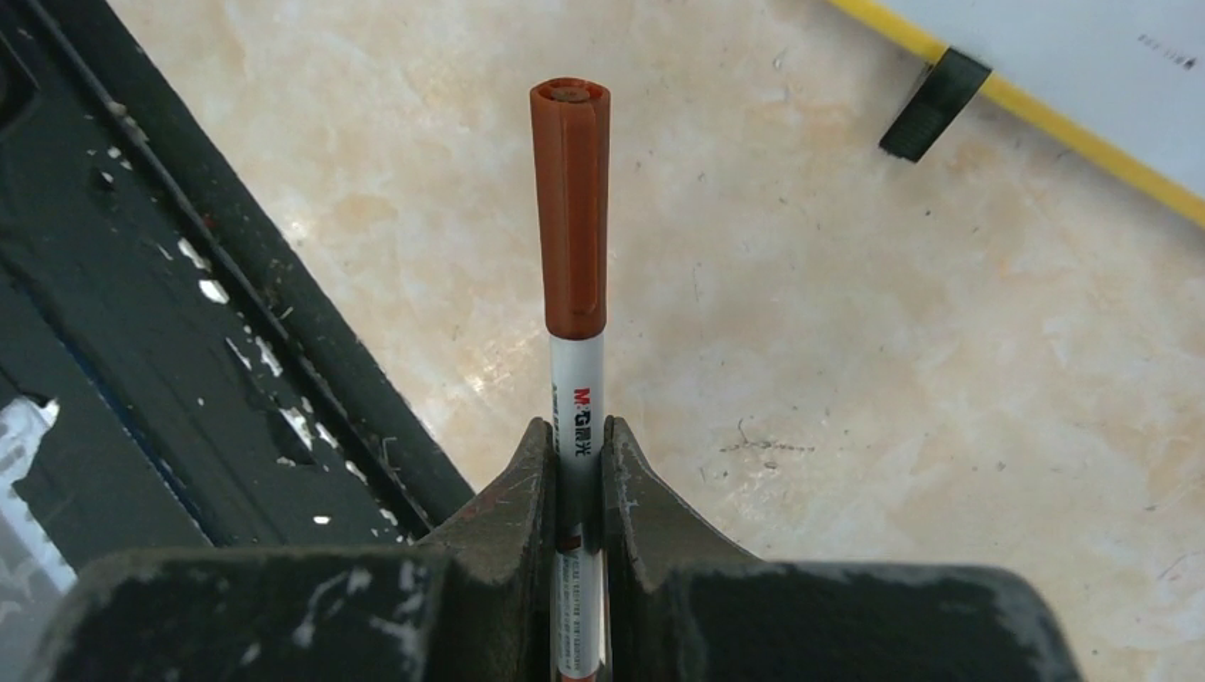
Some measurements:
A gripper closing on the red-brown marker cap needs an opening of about 11 mm.
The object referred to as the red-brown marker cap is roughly 42 mm long.
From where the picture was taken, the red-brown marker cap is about 88 mm away.
